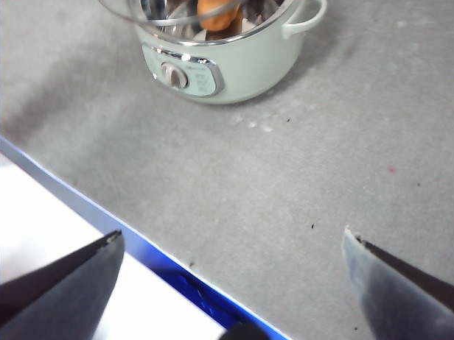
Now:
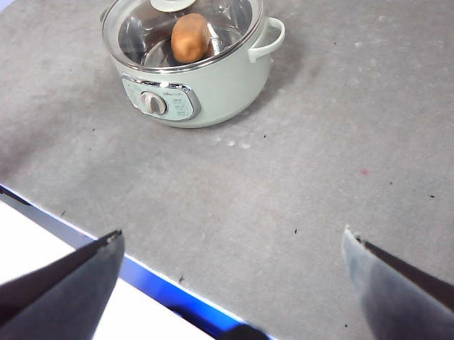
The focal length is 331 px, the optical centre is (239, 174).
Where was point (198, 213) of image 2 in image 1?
[213, 197]
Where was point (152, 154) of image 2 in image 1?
[169, 129]
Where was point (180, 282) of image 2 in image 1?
[191, 266]
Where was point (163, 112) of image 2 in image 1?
[183, 87]
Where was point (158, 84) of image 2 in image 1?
[181, 56]
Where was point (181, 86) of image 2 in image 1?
[206, 61]
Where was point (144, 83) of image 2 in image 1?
[165, 53]
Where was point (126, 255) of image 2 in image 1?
[137, 232]
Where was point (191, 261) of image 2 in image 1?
[203, 246]
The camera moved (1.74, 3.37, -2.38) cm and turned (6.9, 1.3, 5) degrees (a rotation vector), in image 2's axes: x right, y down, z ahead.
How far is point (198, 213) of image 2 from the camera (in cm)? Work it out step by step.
In image 1: (213, 197)
Lens distortion: small
With the camera's turn undone = (213, 197) rotated by (-6.9, -1.3, -5) degrees = (209, 240)
Shift in y = 240 - 213 = 27 px
Pixels from centre = 240 - 174 = 66 px
Depth = (focal length × move down - pixels from centre × move ahead) / shift = (331 × 3.37 - 66 × (-2.38)) / 27 = (1115.47 - (-157.08)) / 27 = 1272.55 / 27 = 47.1 cm
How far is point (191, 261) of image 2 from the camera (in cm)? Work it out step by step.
In image 1: (203, 246)
Lens distortion: small
With the camera's turn undone = (203, 246) rotated by (-6.9, -1.3, -5) degrees = (202, 293)
Shift in y = 293 - 261 = 32 px
Pixels from centre = 293 - 174 = 119 px
Depth = (focal length × move down - pixels from centre × move ahead) / shift = (331 × 3.37 - 119 × (-2.38)) / 32 = (1115.47 - (-283.22)) / 32 = 1398.69 / 32 = 43.7 cm
